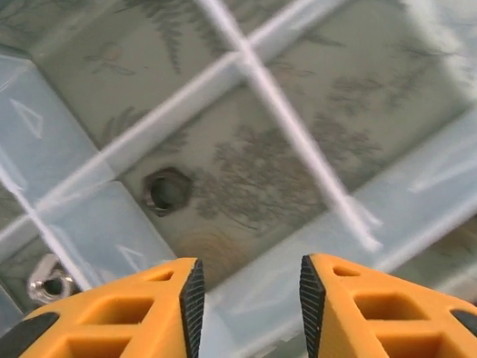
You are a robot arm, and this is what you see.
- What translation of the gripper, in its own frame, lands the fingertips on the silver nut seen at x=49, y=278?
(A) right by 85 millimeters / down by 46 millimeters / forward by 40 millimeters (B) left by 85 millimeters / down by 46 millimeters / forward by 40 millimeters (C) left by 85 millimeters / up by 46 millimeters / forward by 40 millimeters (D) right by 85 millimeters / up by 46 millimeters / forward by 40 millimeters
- B
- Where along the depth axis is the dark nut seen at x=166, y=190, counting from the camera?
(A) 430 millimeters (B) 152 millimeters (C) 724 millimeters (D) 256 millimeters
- B
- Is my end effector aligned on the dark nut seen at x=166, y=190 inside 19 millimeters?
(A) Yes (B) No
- B
